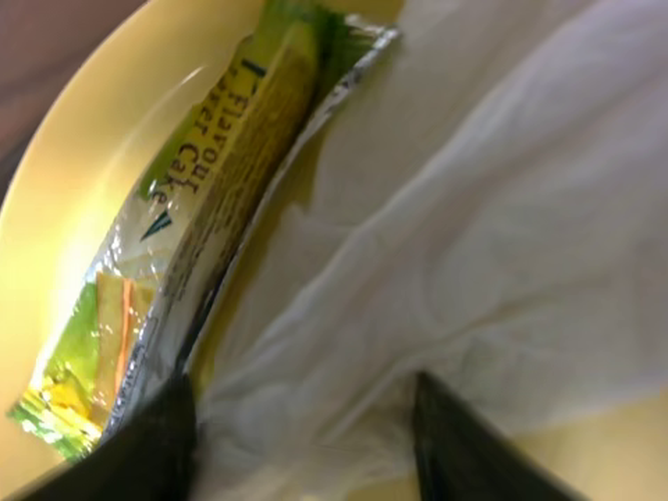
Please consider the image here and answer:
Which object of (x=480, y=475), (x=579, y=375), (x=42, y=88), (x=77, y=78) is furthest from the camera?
(x=42, y=88)

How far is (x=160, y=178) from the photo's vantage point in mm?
101

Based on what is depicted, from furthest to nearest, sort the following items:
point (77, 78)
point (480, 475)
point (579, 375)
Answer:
point (77, 78) → point (579, 375) → point (480, 475)

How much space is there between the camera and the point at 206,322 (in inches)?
4.16

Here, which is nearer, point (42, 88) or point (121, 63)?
point (121, 63)

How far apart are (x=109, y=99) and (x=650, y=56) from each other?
0.128 metres

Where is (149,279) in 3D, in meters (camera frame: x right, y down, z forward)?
(-0.043, 0.007, 0.101)

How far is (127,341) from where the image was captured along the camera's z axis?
0.103 meters

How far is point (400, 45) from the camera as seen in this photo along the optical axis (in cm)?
10.8

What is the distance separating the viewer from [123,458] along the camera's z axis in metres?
0.065

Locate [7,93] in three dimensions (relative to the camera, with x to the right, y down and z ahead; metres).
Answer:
(-0.117, -0.056, 0.152)

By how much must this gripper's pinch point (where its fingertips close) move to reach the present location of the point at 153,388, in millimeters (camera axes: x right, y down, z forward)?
(-34, -3, 6)

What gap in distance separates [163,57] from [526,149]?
0.304 feet

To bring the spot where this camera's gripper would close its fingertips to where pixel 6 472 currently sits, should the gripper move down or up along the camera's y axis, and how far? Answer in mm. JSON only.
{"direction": "down", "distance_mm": 26}

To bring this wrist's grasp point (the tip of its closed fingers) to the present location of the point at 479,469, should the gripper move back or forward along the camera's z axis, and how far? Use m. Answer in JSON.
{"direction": "back", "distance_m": 0.023}

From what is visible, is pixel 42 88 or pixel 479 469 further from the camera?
pixel 42 88

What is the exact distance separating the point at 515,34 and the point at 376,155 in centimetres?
4.0

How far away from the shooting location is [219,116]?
97 mm

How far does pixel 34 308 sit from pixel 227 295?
64 mm

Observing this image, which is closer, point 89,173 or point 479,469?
point 479,469

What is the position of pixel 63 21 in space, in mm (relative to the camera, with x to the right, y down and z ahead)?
(-94, -79, 148)

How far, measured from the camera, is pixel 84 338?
4.24 inches

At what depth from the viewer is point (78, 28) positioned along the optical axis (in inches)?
5.71

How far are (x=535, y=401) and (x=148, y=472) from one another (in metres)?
0.075

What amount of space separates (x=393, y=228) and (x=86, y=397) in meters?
0.086

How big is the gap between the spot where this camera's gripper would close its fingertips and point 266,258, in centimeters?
3.8

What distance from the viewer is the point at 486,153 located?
103mm
